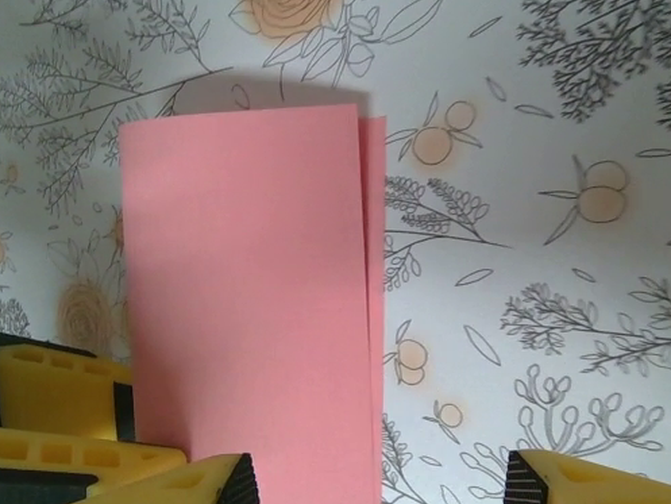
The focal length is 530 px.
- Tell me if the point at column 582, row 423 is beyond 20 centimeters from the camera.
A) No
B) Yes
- A
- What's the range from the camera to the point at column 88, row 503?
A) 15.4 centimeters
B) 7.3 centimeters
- B
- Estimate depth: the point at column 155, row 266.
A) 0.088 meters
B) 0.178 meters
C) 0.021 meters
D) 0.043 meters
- B
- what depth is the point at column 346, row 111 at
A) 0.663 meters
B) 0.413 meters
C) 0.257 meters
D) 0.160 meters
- D
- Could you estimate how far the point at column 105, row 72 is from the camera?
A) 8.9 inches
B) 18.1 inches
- A
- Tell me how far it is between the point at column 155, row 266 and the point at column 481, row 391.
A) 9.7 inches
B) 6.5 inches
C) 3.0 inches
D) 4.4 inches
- D
